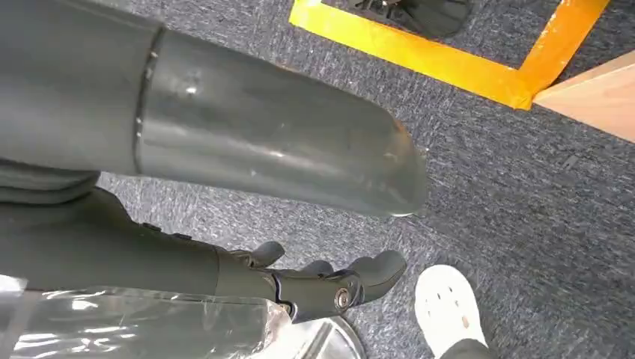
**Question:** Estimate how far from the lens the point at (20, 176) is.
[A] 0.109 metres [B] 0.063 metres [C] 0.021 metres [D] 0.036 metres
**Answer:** A

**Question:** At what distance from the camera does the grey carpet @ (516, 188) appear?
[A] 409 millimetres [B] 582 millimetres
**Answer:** B

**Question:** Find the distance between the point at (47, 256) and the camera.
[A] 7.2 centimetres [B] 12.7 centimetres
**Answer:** B

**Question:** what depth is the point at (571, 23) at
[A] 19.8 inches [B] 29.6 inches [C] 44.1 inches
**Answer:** A

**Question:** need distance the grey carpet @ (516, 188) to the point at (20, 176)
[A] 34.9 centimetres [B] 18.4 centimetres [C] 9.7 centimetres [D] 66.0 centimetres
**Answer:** D

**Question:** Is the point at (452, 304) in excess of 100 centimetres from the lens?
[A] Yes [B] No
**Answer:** B

